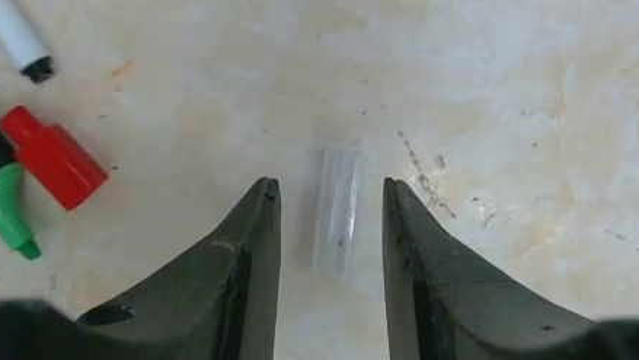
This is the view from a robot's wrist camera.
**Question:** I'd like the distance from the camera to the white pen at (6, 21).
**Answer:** 18 centimeters

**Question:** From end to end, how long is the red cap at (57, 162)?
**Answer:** 3 centimeters

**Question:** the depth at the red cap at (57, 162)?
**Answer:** 18 centimeters

